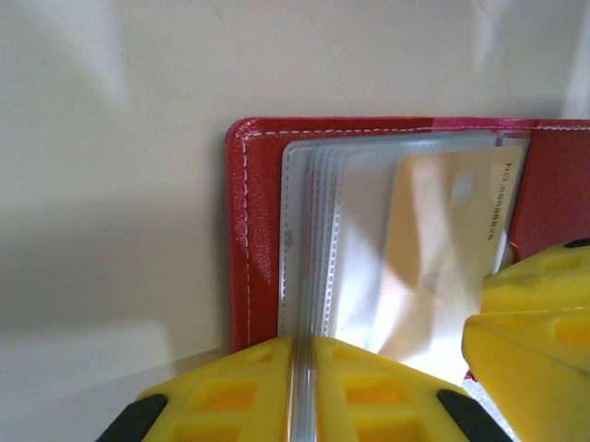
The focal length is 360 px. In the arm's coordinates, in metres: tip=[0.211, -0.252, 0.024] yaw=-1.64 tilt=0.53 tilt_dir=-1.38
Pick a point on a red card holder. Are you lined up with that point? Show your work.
Red card holder: pixel (551, 214)
Going straight down, the gripper lands at: (301, 355)
Gap right in the image ≈ 0.107 m
Gap up in the image ≈ 0.021 m
Image right, in the arm's axes = (cos(yaw), sin(yaw)) = (cos(-1.64), sin(-1.64)) = (-0.069, -0.998)
Image up, in the arm's axes = (-sin(yaw), cos(yaw)) = (0.998, -0.069)
Move = gap right * image right + gap up * image up = 0.107 * (-0.069, -0.998) + 0.021 * (0.998, -0.069) = (0.014, -0.108) m
Goal = tip + move = (0.211, -0.252) + (0.014, -0.108) = (0.225, -0.360) m
Length of the move = sqrt(0.014^2 + (-0.108)^2) = 0.109 m
Lined up (within 0.02 m)? 0.109 >= 0.02, so no
